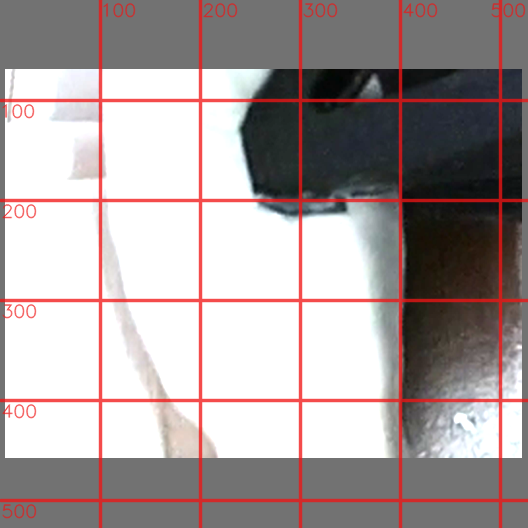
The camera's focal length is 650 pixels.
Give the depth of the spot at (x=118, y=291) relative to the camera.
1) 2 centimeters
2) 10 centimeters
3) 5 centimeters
2
